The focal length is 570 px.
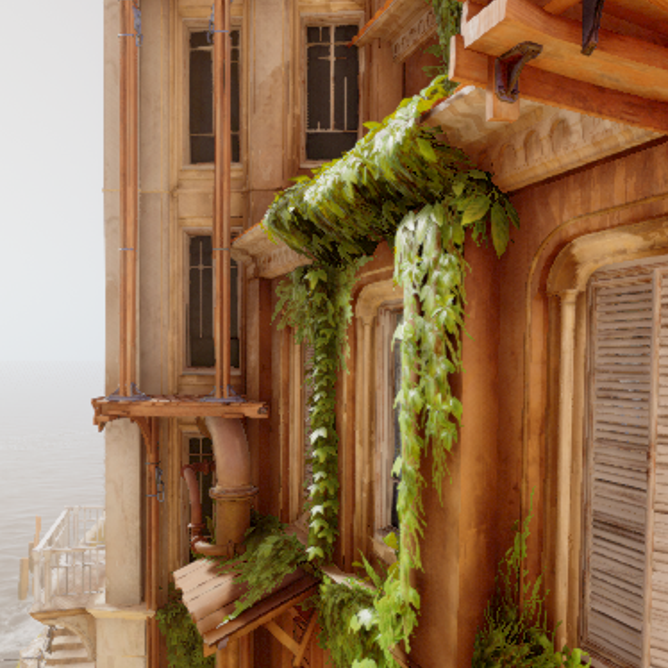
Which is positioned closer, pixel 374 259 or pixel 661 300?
pixel 661 300

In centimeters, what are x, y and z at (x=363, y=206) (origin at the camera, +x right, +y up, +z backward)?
(28, 118, -549)

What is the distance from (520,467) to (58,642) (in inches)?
705

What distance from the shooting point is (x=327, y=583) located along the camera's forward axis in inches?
255

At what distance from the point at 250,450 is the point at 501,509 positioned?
5.85 meters

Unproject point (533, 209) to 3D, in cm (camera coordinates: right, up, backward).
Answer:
(143, 88, -420)

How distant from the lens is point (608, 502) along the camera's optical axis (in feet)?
12.5

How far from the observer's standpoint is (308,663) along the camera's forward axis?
8.00 metres

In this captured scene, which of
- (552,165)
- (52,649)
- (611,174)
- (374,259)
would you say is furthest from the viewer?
(52,649)

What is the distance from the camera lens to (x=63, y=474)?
253 ft

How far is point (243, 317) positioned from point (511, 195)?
7009 mm

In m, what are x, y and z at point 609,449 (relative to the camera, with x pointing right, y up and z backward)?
(1.88, -0.80, -3.85)

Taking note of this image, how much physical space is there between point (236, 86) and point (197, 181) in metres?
1.96

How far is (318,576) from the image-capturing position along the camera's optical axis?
22.7ft

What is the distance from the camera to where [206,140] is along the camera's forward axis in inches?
441

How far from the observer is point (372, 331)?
22.3ft

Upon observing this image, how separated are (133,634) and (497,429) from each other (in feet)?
29.8

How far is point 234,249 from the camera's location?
9363mm

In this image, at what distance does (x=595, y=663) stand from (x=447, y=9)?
8.18 m

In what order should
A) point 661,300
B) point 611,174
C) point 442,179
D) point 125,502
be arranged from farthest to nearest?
point 125,502
point 442,179
point 611,174
point 661,300

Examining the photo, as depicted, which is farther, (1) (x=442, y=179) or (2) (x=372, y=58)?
(2) (x=372, y=58)

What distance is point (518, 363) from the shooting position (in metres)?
4.25

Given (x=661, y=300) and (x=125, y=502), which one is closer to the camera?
(x=661, y=300)
